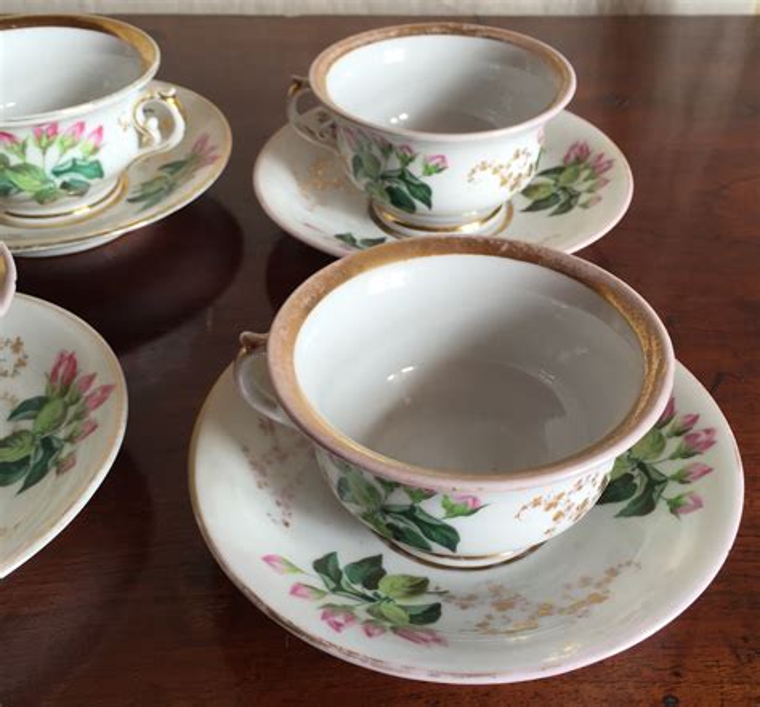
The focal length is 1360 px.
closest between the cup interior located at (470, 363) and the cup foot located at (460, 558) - The cup foot.
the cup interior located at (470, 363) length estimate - 96 millimetres.
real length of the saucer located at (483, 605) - 126 millimetres.
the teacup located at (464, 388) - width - 87 millimetres.
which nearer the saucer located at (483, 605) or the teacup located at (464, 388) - The saucer.
